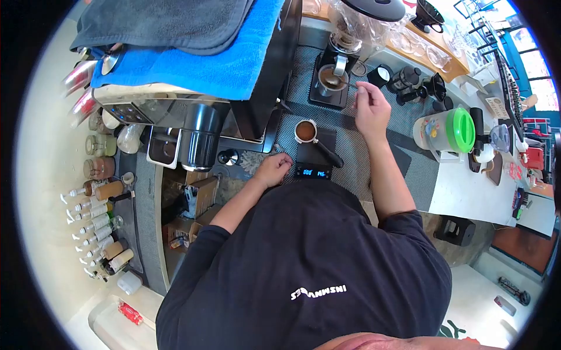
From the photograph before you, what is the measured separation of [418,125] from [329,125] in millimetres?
415

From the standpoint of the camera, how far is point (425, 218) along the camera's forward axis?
62.07 inches

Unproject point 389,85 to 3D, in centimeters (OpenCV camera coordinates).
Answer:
(43.3, -36.4, 56.1)

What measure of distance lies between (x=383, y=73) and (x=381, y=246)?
1.941 feet

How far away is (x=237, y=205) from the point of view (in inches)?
19.00

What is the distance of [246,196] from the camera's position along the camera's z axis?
510 mm

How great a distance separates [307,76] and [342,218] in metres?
0.52

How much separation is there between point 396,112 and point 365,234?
0.60m

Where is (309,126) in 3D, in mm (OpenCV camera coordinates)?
(85, -146, 524)

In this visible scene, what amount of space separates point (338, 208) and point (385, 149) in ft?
0.59

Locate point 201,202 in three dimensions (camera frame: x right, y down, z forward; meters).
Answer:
(-0.566, 0.200, 1.196)

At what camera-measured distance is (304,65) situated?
57.9 centimetres

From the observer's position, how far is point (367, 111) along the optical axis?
1.128 ft

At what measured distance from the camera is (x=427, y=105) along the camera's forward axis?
0.57 m

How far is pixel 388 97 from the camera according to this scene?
584 mm

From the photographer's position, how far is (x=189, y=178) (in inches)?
41.30

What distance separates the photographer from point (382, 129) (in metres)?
0.35

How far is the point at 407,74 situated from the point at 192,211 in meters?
1.43
